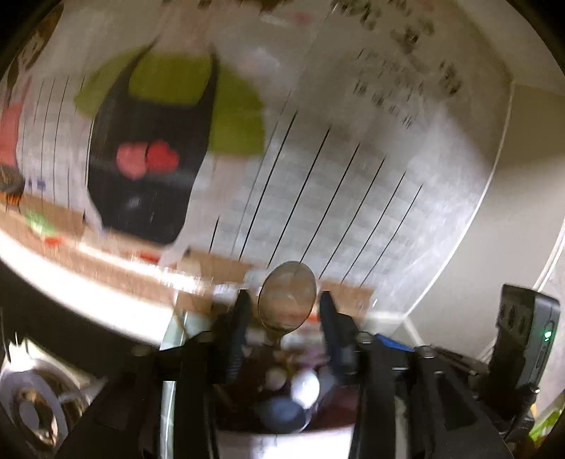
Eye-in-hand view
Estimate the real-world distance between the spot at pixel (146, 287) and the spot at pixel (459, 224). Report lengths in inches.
about 21.6 in
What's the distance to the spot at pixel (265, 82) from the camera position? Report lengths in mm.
about 179 mm
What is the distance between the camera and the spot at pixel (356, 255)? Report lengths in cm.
about 30.5 cm
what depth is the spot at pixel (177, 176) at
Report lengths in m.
about 0.215 m
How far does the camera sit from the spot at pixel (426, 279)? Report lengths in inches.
about 14.4 in
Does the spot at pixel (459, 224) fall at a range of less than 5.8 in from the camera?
nope
